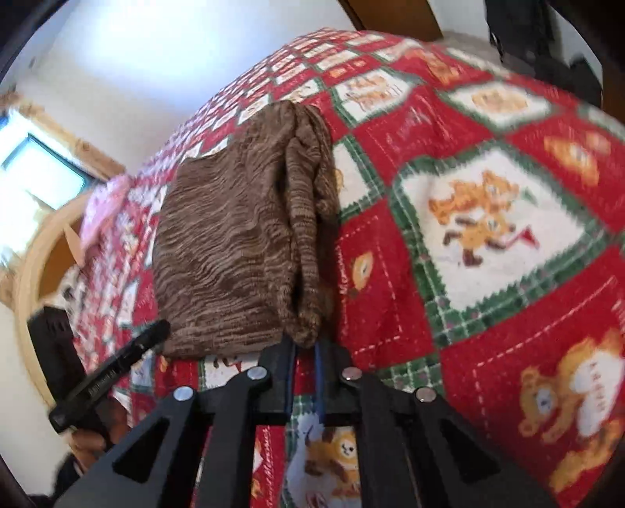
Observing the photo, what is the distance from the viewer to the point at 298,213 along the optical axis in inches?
5.02

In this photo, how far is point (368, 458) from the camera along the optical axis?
0.140ft

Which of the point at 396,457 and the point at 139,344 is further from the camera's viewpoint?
the point at 139,344

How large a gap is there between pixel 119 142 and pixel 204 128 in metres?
1.994

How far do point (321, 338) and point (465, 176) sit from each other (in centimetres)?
11.2

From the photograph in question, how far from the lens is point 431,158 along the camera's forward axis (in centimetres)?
11.5

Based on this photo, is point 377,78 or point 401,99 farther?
point 377,78

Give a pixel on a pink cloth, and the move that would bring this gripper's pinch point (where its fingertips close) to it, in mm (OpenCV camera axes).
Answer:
[106, 203], offset (-1205, -419, 901)

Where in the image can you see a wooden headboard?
(35,242)

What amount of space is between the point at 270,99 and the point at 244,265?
37.2 centimetres

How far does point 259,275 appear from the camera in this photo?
0.139 m

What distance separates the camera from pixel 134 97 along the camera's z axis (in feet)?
4.176

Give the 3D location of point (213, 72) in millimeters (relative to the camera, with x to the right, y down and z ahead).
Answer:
(-762, -1592, 1369)

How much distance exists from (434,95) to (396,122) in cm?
4.7

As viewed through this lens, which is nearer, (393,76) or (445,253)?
(445,253)

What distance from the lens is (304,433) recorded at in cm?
10.3

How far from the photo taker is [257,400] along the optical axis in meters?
0.070

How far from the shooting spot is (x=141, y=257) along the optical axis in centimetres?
35.8

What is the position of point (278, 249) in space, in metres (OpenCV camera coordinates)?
(-0.015, -0.009, 0.124)
